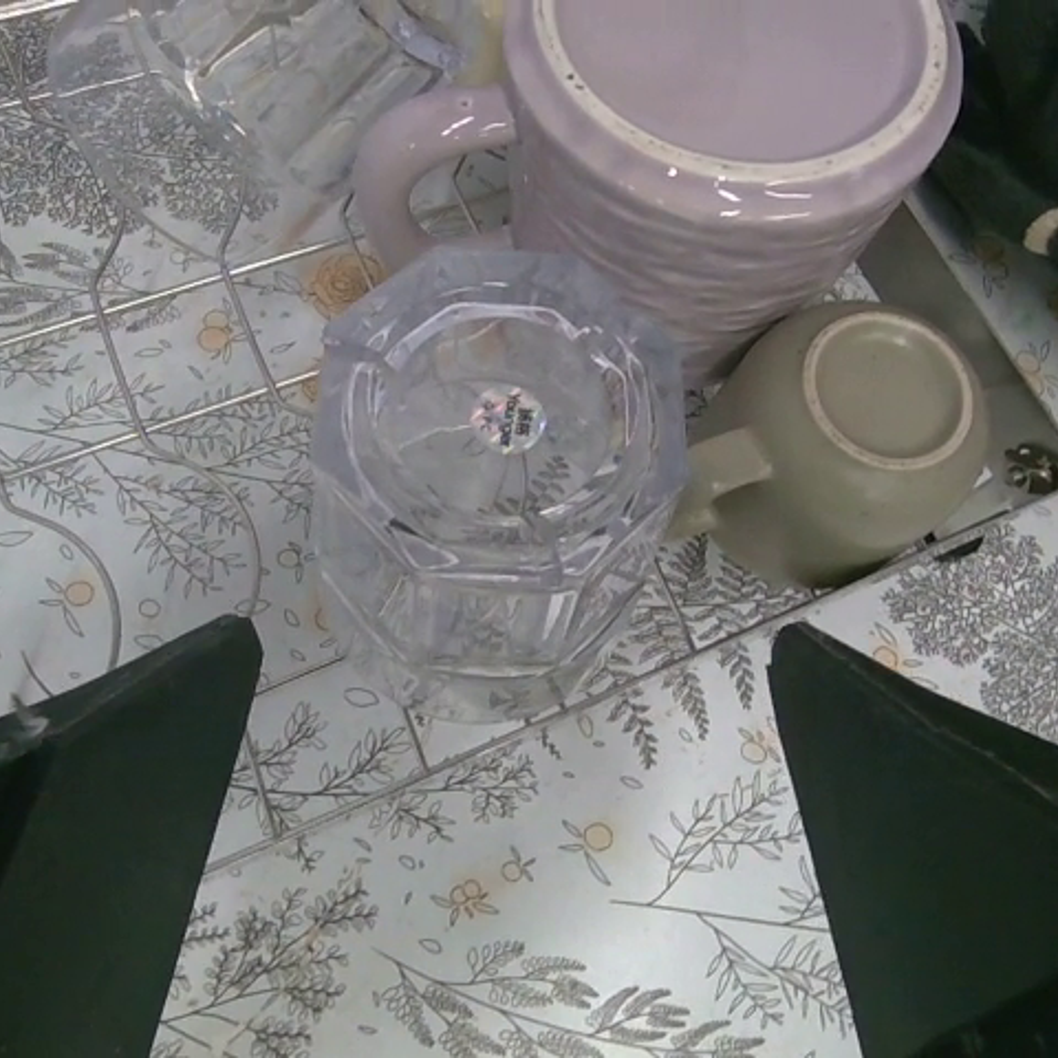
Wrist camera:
To move the lilac mug farther from the middle of the picture, which way would it have to go, left or right?
A. right
B. left
A
If you pan a magnifier downward starting at the photo's top edge, which of the cup or the lilac mug does it pass over first?
A. the lilac mug
B. the cup
A
Swinging the camera right or left: which one points it more at the lilac mug?
A. left
B. right
B
